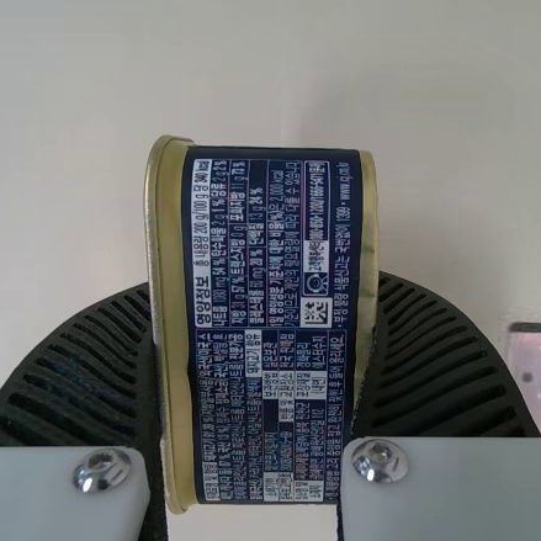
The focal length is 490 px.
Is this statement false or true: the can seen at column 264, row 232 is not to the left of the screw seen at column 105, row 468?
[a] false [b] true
b
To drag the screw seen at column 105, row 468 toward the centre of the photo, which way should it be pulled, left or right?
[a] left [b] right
b
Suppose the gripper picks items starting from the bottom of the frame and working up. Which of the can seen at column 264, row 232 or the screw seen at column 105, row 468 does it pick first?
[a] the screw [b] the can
a
